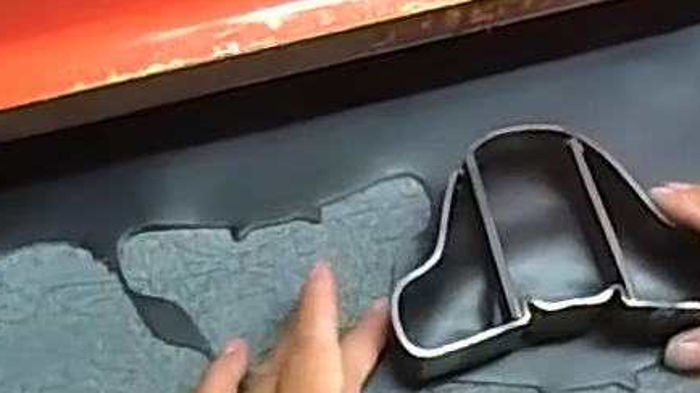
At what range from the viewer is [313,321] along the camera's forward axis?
14.93 inches

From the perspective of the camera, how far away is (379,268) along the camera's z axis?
1.433 feet

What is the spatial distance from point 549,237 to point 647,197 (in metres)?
0.044

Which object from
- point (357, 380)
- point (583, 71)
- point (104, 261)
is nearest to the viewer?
point (357, 380)

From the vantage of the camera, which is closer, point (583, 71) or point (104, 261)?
point (104, 261)

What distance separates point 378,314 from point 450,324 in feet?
0.120

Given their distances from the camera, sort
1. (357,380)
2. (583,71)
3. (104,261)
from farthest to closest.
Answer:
1. (583,71)
2. (104,261)
3. (357,380)

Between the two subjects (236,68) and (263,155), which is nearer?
(236,68)

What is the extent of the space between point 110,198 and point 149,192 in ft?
0.058

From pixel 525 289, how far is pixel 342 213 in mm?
88

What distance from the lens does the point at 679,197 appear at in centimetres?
41.2

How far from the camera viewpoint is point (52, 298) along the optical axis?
0.427m

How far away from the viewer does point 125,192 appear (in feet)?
1.487

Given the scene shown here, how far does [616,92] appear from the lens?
49.6cm

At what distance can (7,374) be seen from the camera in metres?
0.411

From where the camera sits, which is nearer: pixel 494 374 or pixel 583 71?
pixel 494 374

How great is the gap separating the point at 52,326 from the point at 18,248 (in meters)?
0.041

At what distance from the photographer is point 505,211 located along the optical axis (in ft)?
1.437

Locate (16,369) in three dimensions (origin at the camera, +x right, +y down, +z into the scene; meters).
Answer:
(-0.138, 0.072, 0.413)

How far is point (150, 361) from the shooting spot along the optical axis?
41.5cm

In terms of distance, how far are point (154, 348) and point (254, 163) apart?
98 mm

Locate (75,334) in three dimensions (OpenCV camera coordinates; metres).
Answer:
(-0.116, 0.058, 0.421)

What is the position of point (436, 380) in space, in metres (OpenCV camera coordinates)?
(0.036, 0.076, 0.415)
